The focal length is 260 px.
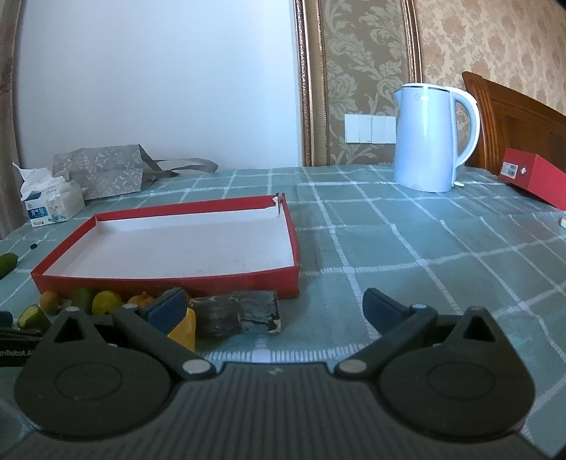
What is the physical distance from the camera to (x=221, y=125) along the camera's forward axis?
2.682 feet

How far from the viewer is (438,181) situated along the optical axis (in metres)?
0.50

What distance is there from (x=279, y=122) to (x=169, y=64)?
43.8 cm

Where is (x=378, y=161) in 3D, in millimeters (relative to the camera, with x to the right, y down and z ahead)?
(310, -220, 808)

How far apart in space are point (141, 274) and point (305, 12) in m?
0.80

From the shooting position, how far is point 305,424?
0.04 meters

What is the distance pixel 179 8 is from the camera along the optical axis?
62.5 cm

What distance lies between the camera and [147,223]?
38.9 cm

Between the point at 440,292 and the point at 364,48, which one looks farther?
the point at 364,48

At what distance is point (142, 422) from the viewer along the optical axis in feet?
0.11

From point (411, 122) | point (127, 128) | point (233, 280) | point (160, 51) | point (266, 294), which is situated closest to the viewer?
point (266, 294)

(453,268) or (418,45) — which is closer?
(453,268)

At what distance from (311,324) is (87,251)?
33.9 cm

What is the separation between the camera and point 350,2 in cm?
58.4

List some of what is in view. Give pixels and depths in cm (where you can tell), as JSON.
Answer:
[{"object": "dark block", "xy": [238, 313], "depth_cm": 18.9}, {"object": "light blue kettle", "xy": [431, 138], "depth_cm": 48.2}, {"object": "red box", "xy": [533, 177]}]

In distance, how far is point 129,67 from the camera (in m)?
0.69

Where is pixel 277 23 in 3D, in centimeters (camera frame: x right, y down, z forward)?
(-1.1, -67.6, 68.3)

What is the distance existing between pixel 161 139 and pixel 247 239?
2.232 ft
